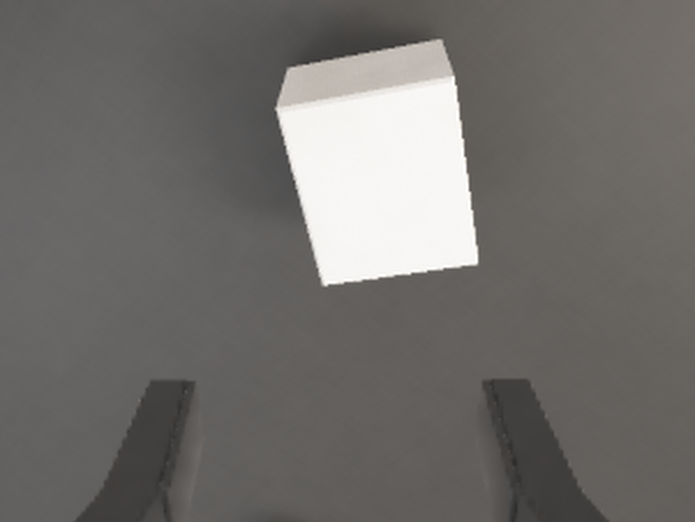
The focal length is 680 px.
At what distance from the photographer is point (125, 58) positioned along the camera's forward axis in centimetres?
20.0

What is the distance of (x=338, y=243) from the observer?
0.647 ft

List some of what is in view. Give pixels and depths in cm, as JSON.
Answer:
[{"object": "block", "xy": [379, 162], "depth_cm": 18.2}]

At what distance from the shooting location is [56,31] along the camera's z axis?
195mm

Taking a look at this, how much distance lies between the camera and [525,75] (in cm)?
20.1

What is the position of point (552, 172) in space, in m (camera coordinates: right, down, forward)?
(0.066, -0.030, 0.220)

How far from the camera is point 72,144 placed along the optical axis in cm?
21.8

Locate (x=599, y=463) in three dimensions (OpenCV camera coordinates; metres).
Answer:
(0.104, 0.082, 0.300)

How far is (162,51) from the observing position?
7.82 inches

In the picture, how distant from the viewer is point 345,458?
303 millimetres

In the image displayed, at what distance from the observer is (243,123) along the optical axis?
21.2 centimetres
